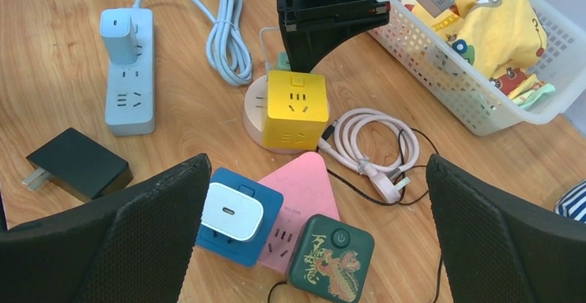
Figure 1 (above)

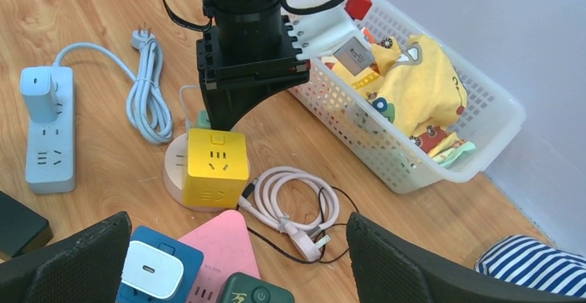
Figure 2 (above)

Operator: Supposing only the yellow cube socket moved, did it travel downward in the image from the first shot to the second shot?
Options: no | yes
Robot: yes
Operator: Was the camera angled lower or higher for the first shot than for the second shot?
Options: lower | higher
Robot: lower
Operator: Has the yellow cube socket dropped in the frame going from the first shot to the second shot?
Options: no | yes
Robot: yes
